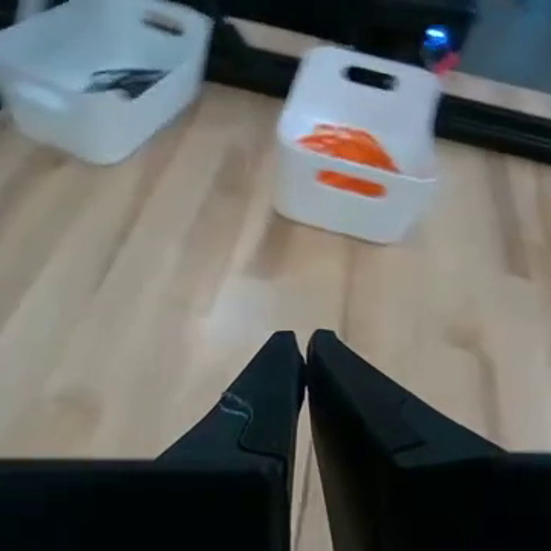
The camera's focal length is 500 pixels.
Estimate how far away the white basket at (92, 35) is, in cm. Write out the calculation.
Real span ≈ 22.2 cm
Edges: (13, 117), (210, 25)
Span in the image = √((210 - 13)² + (117 - 25)²) = 217 px
Depth = focal length × real span / span in the image = 500 × 22.2 / 217 = 51.2 cm
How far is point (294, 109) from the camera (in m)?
0.467
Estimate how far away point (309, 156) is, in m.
0.393
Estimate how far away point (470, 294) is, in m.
0.427
